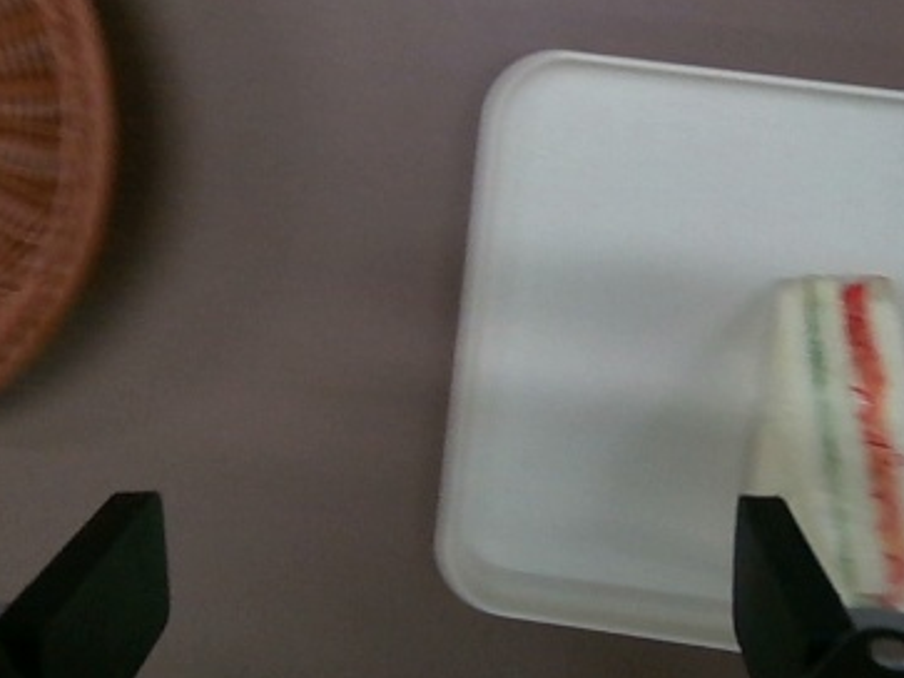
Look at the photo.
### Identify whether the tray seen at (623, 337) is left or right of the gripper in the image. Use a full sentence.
With the gripper as reference, the tray seen at (623, 337) sits to the right.

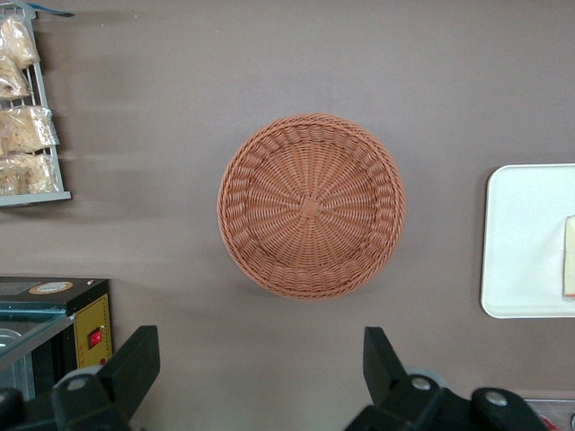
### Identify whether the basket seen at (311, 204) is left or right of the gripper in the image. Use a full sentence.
With the gripper as reference, the basket seen at (311, 204) sits to the right.

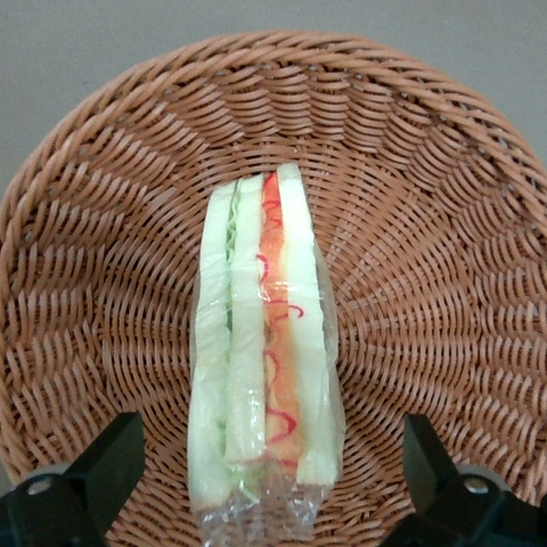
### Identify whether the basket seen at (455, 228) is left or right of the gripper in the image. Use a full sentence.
With the gripper as reference, the basket seen at (455, 228) sits to the right.

